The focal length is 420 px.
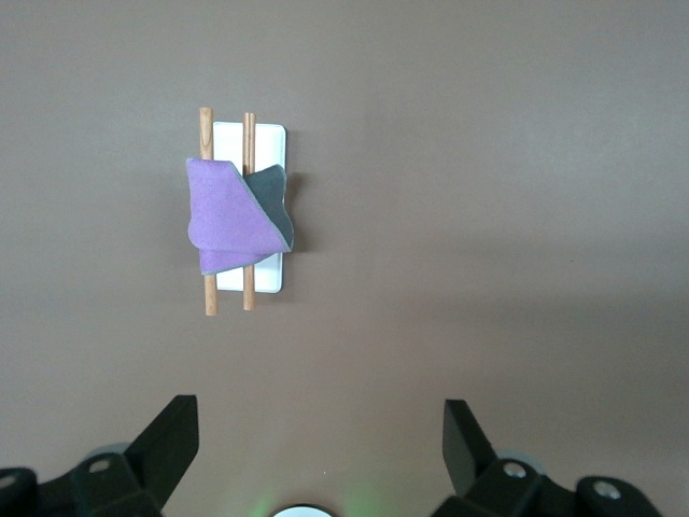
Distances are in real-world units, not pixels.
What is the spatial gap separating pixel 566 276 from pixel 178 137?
0.598 m

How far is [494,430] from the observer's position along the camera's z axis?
66.1 centimetres

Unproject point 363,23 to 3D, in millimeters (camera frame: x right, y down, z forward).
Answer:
(21, -322, 556)

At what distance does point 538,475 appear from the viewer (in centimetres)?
10.2

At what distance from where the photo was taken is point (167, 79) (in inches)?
22.66

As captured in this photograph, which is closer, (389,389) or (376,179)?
(376,179)

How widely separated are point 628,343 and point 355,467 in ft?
1.534

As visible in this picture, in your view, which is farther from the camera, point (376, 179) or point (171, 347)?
point (171, 347)

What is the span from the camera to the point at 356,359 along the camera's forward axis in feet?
2.113

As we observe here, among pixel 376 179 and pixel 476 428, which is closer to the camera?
pixel 476 428

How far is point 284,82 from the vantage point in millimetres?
573

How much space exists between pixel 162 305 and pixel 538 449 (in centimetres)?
63.7

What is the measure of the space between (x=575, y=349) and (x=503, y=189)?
0.892 ft

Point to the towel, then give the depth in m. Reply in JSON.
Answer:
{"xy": [228, 215], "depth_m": 0.480}

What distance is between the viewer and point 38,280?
633 millimetres

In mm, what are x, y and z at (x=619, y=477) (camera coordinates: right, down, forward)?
(440, 348, 670)

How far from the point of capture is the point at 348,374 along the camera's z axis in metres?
0.649

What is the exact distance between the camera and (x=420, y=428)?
2.176 ft

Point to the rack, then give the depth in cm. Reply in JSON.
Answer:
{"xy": [269, 140], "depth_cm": 58.4}
